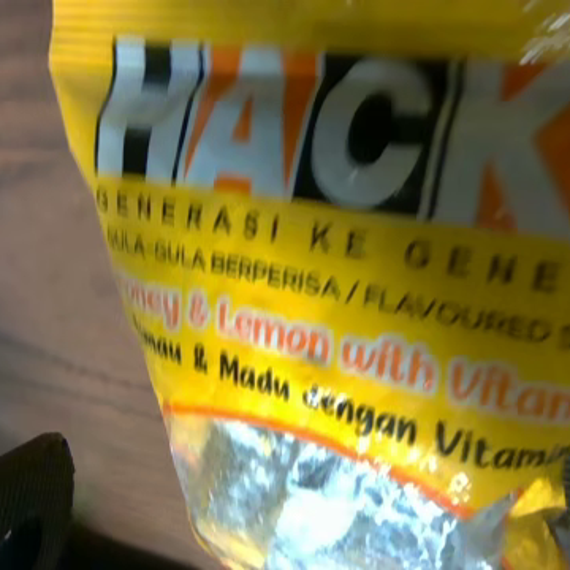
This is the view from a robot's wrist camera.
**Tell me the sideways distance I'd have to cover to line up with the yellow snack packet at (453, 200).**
17 mm to the right

